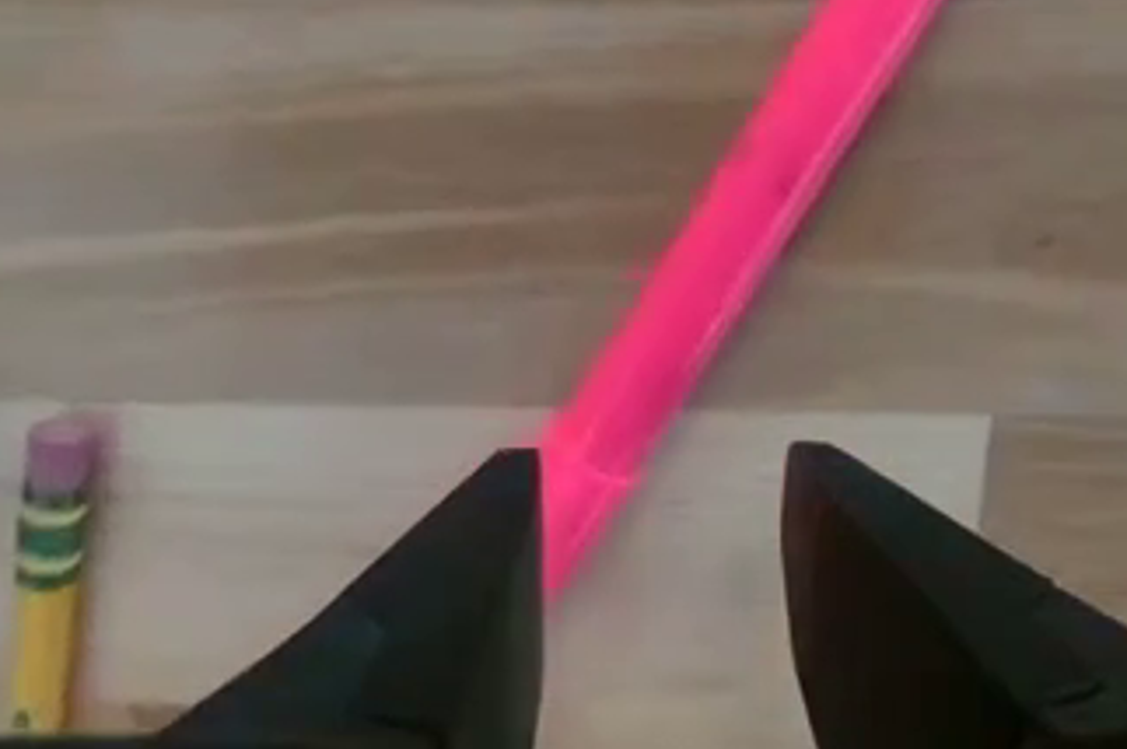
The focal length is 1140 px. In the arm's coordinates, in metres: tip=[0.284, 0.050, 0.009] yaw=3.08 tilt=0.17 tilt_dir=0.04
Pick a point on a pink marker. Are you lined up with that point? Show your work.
Pink marker: at (789, 155)
Spot straight below the gripper: (668, 421)
Offset right in the picture ≈ 0.010 m
Offset up in the picture ≈ 0.030 m
Picture right, in the arm's axes = (cos(yaw), sin(yaw)) = (cos(3.08), sin(3.08)) = (-0.998, 0.062)
Picture up, in the arm's axes = (-sin(yaw), cos(yaw)) = (-0.062, -0.998)
Move = offset right × picture right + offset up × picture up = 0.010 × (-0.998, 0.062) + 0.030 × (-0.062, -0.998) = (-0.012, -0.029) m
Target = tip + move = (0.284, 0.050) + (-0.012, -0.029) = (0.272, 0.021) m
Distance to move = √((-0.012)² + (-0.029)²) = 0.031 m
Lined up (within 0.02 m)? 0.031 ≥ 0.02, so no
